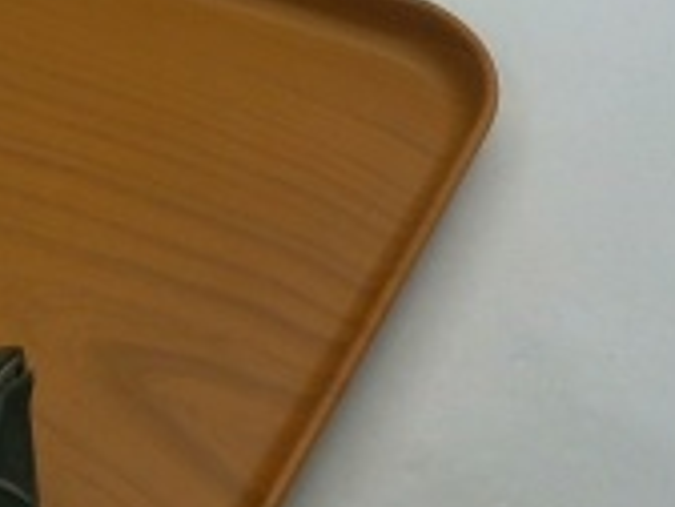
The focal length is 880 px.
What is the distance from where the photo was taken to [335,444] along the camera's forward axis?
169 millimetres

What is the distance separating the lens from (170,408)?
0.170 m

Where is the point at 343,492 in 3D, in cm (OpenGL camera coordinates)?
(0.1, -4.5, -16.2)

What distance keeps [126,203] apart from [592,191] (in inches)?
4.27

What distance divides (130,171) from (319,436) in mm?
83

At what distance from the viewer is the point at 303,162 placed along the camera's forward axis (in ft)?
0.687

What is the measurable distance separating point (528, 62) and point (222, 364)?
0.390ft

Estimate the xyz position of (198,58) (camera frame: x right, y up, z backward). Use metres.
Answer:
(-0.036, 0.050, -0.231)

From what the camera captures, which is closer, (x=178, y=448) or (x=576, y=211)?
(x=178, y=448)

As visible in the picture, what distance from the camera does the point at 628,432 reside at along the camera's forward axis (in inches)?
6.76

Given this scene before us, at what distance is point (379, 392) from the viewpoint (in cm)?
17.6

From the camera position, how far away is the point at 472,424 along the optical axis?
17.2 centimetres

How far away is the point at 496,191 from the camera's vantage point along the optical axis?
0.209 metres

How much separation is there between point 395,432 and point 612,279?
0.202 feet

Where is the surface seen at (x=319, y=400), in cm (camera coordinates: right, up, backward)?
(-0.4, -2.9, -17.1)

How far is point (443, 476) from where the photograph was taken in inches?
6.49

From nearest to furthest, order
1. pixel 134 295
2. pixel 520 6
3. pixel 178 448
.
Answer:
pixel 178 448 < pixel 134 295 < pixel 520 6

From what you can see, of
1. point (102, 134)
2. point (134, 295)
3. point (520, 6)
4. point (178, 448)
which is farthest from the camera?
point (520, 6)

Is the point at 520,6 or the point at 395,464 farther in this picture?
the point at 520,6

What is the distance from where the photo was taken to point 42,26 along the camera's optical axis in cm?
23.9

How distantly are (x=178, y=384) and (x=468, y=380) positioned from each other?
59mm

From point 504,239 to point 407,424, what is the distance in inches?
2.05

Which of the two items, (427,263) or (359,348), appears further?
(427,263)
